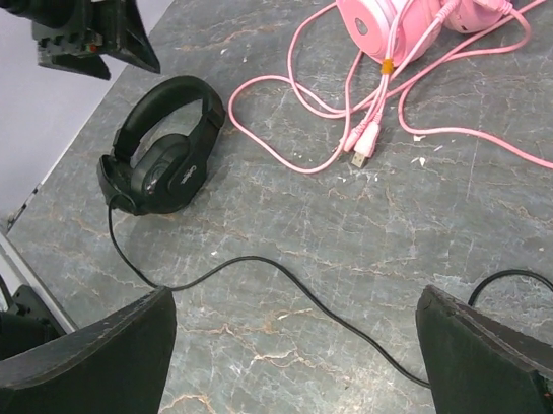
Taken left-right from the claw, the pink headphones located at [462, 22] are located 14 centimeters to the right.
With respect to the gripper tips, the lateral displacement of the black headset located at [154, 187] is 15 centimeters to the left.
In the pointing direction, the distance still to close between the jaws and the black headset is 25 centimeters.
